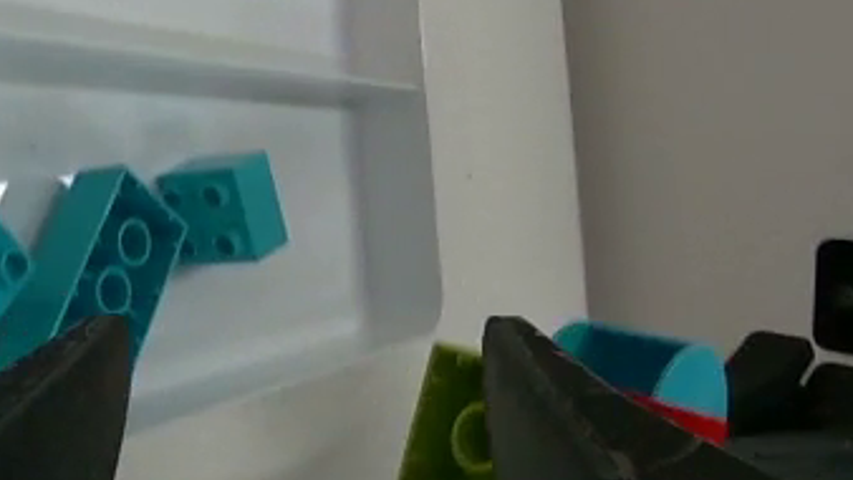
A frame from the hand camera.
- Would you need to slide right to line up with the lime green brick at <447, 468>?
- Yep.
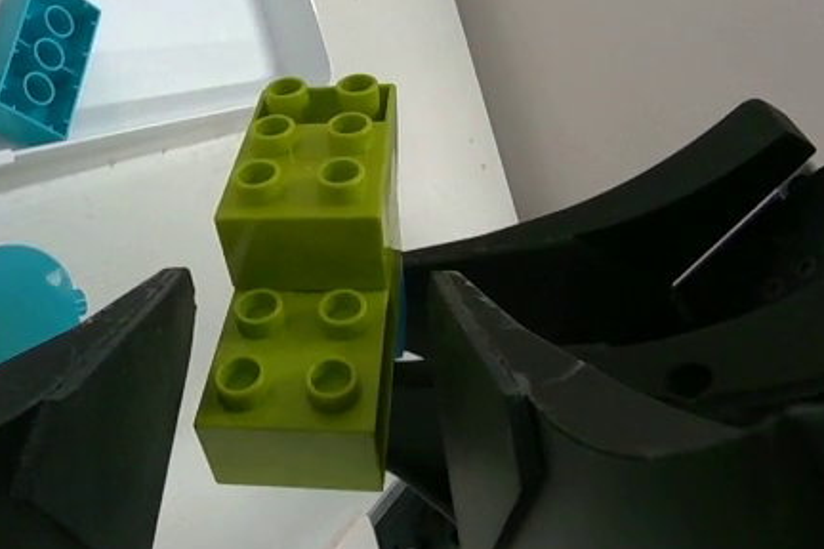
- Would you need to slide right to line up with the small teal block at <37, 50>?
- Nope.
